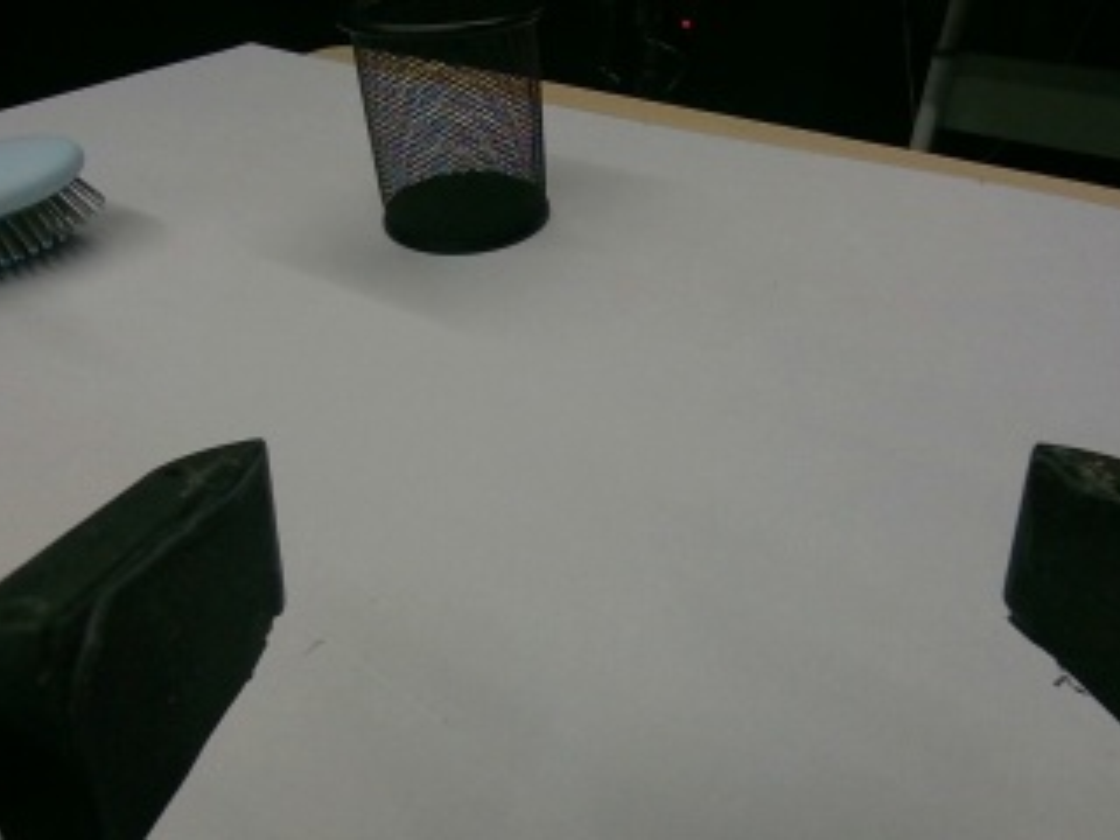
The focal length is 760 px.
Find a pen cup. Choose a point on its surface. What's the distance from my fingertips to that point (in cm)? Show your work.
Where the fingertips would meet: at (632, 462), depth ≈ 11.2 cm
Pen cup: at (446, 54), depth ≈ 29.8 cm
Forward = object depth - fingertip depth = 29.8 - 11.2 = 18.6 cm
Right of the fingertips ≈ -5.8 cm
Down from the fingertips ≈ -15.0 cm
Distance = √(forward² + right² + down²) = √(18.6² + (-5.8)² + (-15.0)²) = 24.6 cm
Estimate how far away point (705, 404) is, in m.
0.266
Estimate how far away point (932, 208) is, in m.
0.378
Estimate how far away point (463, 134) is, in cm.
32.1
